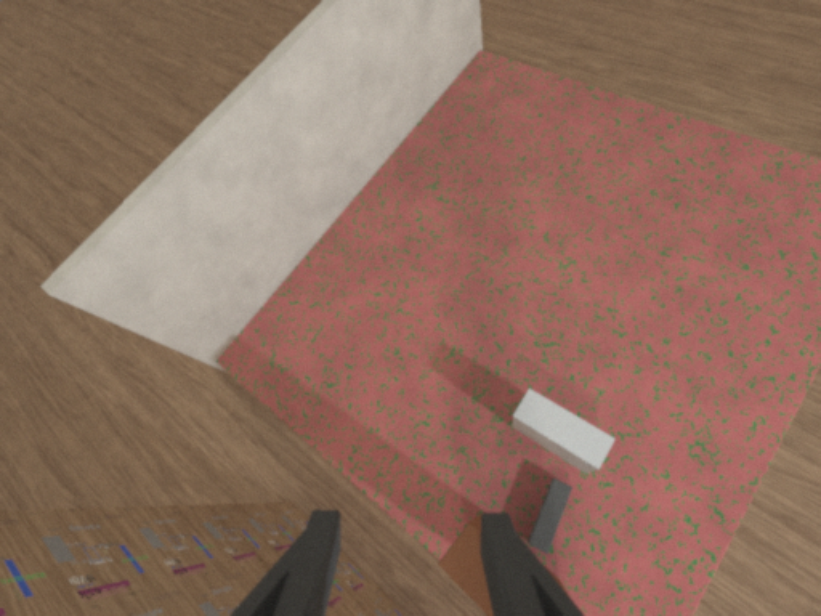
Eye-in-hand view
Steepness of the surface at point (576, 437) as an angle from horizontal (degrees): 0 deg
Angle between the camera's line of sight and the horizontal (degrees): 64 deg
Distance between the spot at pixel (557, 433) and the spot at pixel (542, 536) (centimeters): 13 cm
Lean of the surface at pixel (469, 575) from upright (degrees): 90 deg
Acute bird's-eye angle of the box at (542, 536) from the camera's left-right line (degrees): 63 deg
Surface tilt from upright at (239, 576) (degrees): 0 deg
